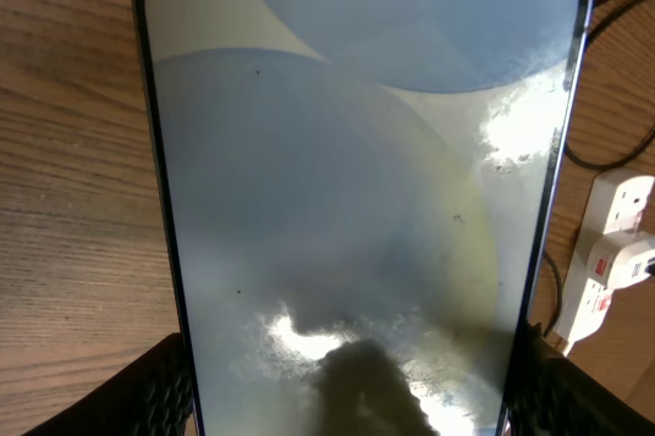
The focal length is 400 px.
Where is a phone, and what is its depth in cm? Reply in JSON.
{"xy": [357, 114], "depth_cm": 7.0}
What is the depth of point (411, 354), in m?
0.088
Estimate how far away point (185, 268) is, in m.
0.081
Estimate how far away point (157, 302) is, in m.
0.260
